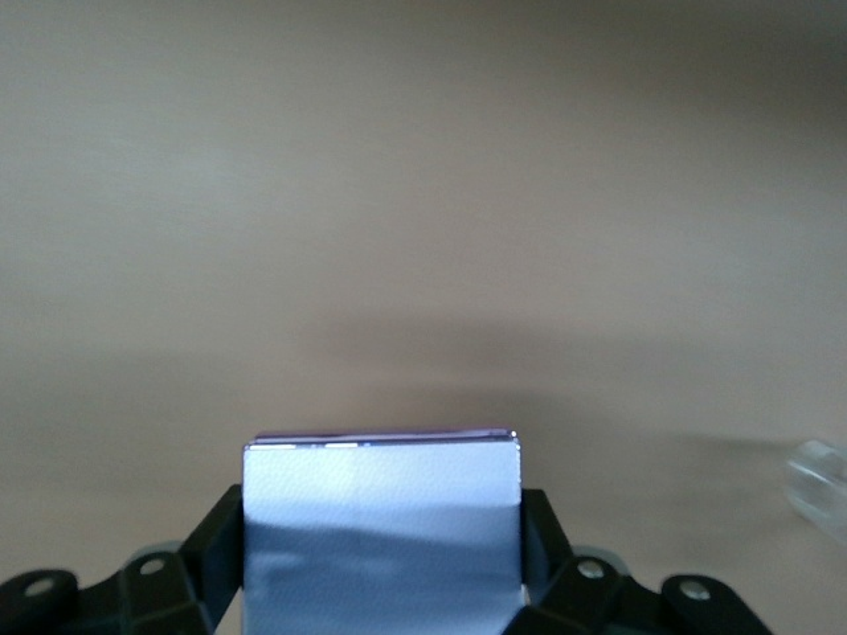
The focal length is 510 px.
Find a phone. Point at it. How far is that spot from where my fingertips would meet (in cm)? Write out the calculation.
Where the fingertips would meet: pixel (393, 506), depth ≈ 16.4 cm
Phone: pixel (384, 532), depth ≈ 13.8 cm
Ahead = object depth - fingertip depth = 13.8 - 16.4 = -2.6 cm
Right of the fingertips ≈ -0.1 cm
Down from the fingertips ≈ -0.2 cm
Total distance = sqrt(ahead^2 + right^2 + down^2) = sqrt((-2.6)^2 + (-0.1)^2 + (-0.2)^2) = 2.6 cm
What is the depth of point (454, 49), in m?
0.323
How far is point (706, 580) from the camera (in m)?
0.101
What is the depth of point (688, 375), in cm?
36.9
